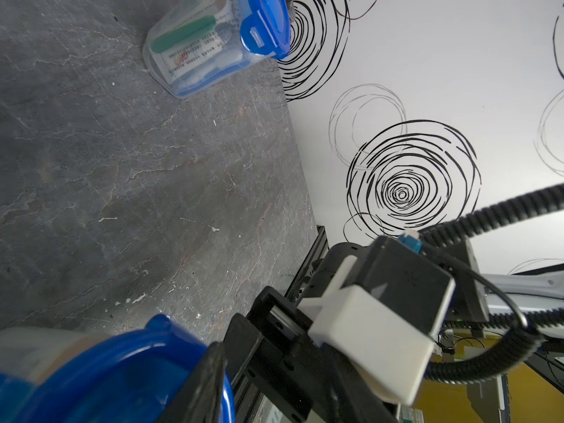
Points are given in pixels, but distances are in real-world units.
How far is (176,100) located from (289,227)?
0.330 meters

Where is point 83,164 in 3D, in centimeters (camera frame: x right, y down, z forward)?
(-16.6, -3.7, 18.9)

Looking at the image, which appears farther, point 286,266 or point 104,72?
point 286,266

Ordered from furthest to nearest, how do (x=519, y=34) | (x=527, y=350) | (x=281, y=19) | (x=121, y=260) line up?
(x=519, y=34)
(x=281, y=19)
(x=121, y=260)
(x=527, y=350)

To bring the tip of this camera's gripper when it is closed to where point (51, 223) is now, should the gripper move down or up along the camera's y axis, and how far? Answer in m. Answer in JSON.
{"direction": "up", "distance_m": 0.043}

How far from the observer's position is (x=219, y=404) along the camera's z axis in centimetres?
8.1

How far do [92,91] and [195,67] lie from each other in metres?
0.099

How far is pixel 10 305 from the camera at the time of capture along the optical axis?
14.1 cm

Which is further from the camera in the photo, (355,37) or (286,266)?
(355,37)

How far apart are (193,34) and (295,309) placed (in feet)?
0.818

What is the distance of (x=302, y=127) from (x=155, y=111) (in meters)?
0.491

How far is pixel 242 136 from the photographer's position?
41.3 cm

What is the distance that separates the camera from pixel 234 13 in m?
0.207

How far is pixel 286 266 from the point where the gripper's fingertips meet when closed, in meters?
0.408

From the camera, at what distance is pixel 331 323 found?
0.263 feet

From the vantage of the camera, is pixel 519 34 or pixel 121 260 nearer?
pixel 121 260

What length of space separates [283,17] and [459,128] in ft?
1.727

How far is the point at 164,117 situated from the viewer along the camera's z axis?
27.0 centimetres

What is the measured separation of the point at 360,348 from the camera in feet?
0.248

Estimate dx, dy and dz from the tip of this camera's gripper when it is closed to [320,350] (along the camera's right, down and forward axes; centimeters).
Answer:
(1.9, -0.2, -0.4)

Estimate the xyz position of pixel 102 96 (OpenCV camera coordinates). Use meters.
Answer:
(-0.165, -0.099, 0.210)

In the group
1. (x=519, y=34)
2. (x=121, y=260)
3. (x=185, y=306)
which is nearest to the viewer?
(x=121, y=260)

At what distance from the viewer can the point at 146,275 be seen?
8.80 inches

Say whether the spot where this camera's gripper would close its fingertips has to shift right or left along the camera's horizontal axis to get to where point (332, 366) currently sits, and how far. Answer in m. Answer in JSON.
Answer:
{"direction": "right", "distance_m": 0.021}

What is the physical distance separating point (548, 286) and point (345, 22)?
2.015 feet

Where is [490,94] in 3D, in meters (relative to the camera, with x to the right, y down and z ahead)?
(0.450, -0.237, 0.536)

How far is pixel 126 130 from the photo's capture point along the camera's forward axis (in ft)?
0.742
